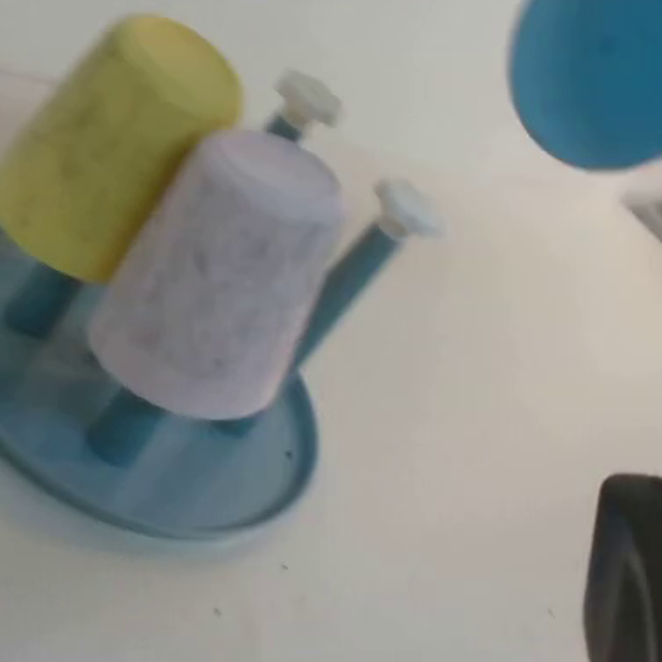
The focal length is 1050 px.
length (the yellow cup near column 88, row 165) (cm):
11
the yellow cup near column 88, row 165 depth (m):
0.39
